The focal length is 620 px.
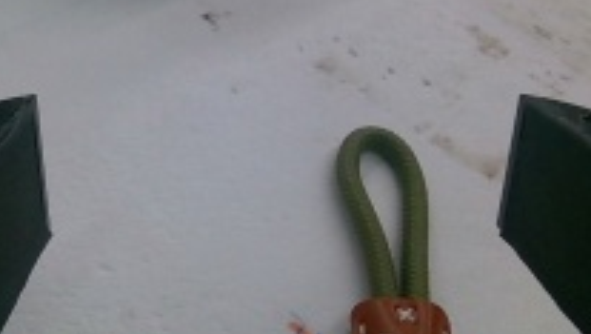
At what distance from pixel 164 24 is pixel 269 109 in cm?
6.0

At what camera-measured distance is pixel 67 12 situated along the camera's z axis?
0.757 ft

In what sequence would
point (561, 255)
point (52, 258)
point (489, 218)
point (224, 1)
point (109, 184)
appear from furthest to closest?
point (224, 1), point (489, 218), point (109, 184), point (52, 258), point (561, 255)

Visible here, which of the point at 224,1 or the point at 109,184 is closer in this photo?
the point at 109,184

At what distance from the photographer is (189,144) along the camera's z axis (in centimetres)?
19.6

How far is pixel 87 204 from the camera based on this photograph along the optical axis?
6.78 inches

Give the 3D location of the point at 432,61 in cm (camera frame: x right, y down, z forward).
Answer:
(5.4, -4.2, 25.2)

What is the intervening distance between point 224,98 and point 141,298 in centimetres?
8.3

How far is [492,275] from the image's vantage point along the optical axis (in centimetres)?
18.6

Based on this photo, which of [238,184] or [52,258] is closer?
[52,258]

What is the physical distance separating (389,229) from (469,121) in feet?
0.214

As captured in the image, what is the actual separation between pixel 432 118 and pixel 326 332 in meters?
0.098

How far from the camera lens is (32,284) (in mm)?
152

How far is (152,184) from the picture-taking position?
18.2cm

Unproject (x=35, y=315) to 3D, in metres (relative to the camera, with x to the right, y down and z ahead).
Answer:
(-0.063, 0.036, 0.147)

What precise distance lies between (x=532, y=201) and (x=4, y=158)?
0.080 m

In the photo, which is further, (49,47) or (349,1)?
(349,1)

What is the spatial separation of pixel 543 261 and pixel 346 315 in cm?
7.6

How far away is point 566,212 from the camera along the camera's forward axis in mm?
94

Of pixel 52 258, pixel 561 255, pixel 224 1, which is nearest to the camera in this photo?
pixel 561 255

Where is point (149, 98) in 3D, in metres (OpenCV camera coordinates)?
(-0.050, -0.023, 0.207)

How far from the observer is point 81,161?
0.182 meters

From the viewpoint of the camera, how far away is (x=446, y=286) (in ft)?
0.590
